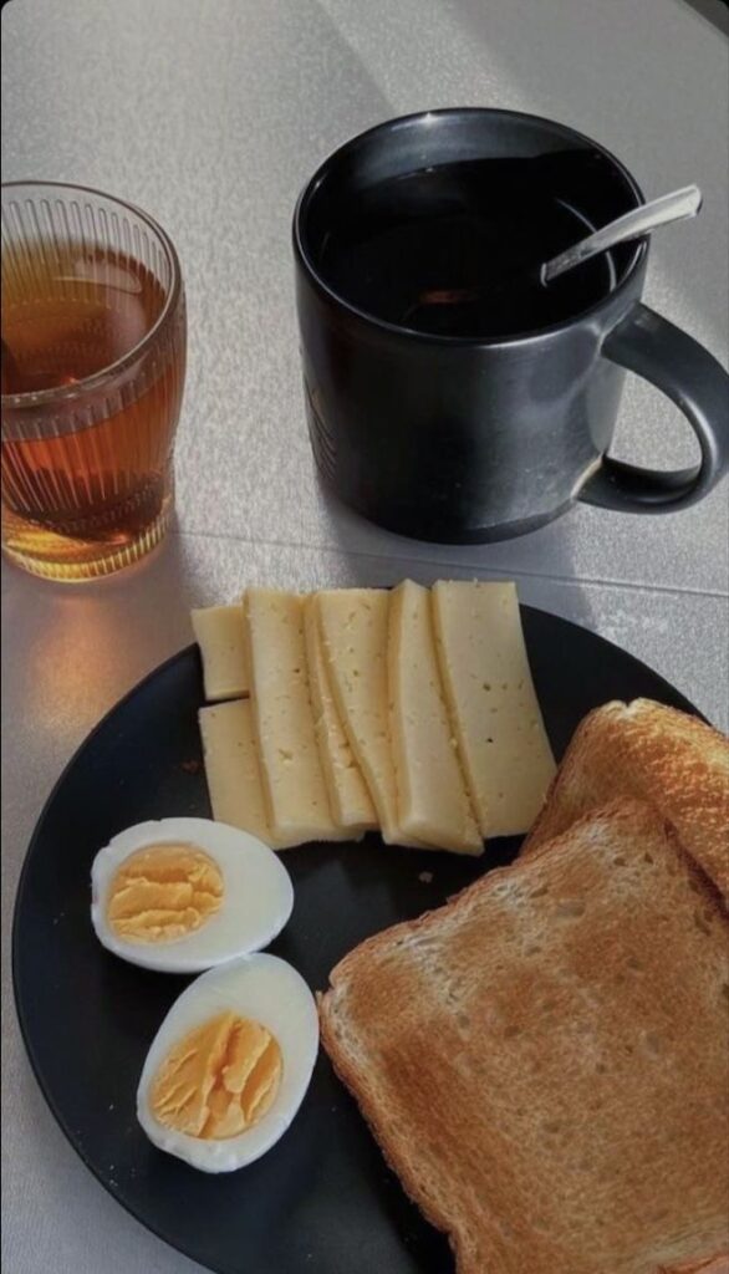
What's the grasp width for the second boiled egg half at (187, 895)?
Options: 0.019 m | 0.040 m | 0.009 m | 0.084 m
0.040 m
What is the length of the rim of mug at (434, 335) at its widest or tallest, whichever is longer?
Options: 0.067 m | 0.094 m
0.094 m
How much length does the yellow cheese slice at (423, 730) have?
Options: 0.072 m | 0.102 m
0.072 m
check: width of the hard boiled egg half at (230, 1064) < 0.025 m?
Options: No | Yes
No
